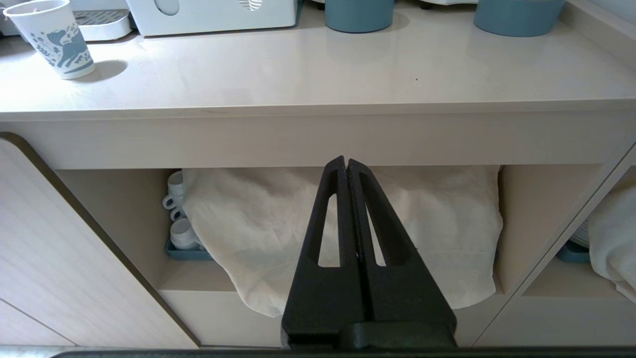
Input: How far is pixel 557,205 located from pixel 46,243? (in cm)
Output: 92.7 cm
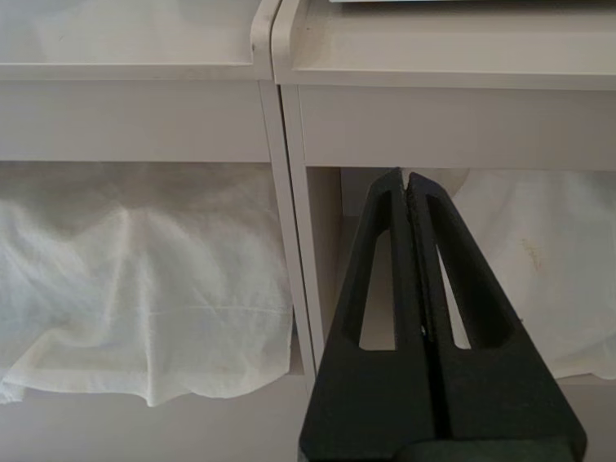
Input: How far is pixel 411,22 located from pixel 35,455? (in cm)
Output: 103.4 cm
